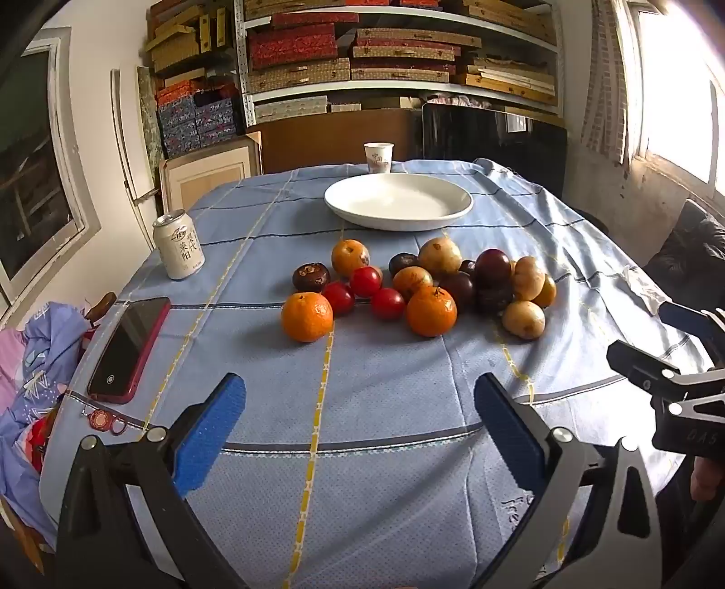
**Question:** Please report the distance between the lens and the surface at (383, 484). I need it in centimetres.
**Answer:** 13.8

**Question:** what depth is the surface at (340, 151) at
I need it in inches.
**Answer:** 52.4

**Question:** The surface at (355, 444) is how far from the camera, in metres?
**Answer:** 0.163

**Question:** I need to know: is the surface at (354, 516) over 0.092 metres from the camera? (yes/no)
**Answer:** Yes.

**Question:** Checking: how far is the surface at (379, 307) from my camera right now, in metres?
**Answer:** 0.259

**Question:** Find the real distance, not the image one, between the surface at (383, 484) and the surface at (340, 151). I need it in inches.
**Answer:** 58.7

